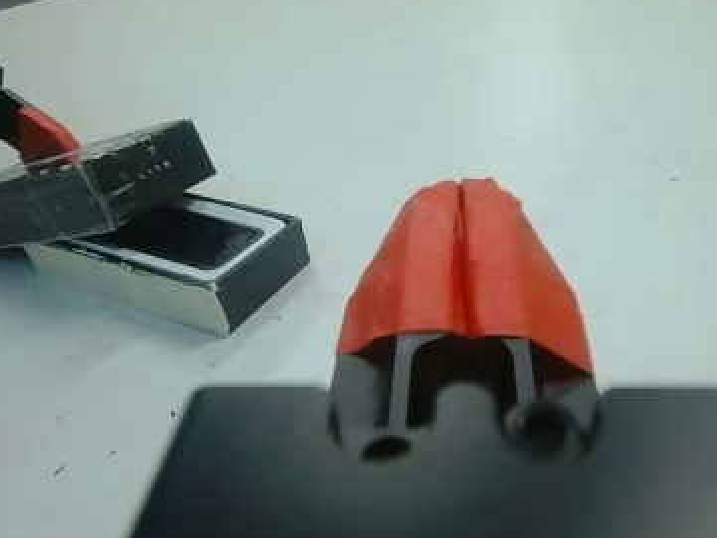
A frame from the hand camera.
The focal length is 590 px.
What's the depth to pixel column 710, row 346?
18.2 cm

For my depth test, please say which of pixel column 241, row 207 and pixel column 247, row 6 is the farther object.
Pixel column 247, row 6

how much behind pixel column 598, row 324 is pixel column 273, row 185
12.0 cm

